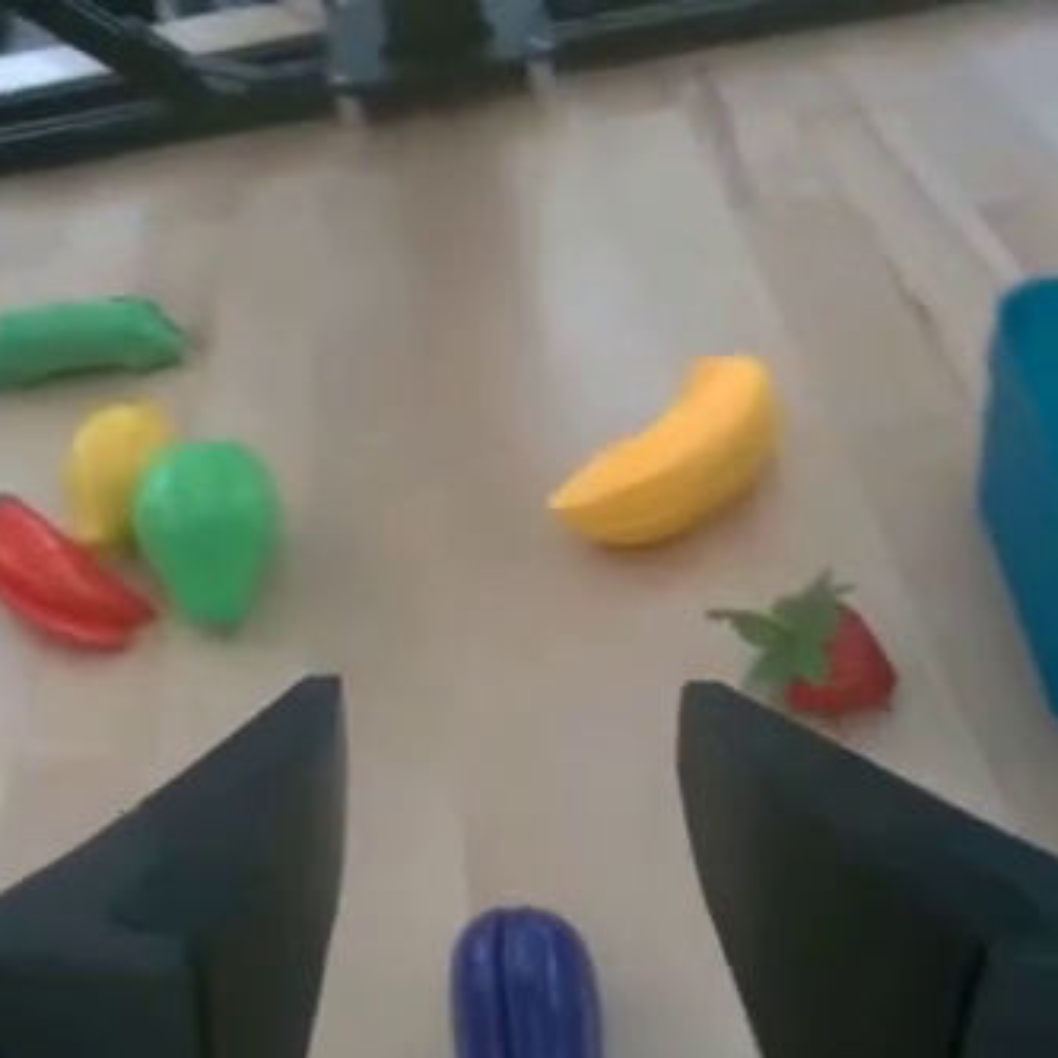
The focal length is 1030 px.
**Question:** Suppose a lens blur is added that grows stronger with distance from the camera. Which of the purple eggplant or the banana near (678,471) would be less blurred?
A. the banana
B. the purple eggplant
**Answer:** B

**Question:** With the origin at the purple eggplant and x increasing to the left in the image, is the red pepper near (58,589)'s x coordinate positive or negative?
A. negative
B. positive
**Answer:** B

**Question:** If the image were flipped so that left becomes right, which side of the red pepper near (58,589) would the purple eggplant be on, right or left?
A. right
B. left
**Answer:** B

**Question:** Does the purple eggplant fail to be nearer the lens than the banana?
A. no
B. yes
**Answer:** A

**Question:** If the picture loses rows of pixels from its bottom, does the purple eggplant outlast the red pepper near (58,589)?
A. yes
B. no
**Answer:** B

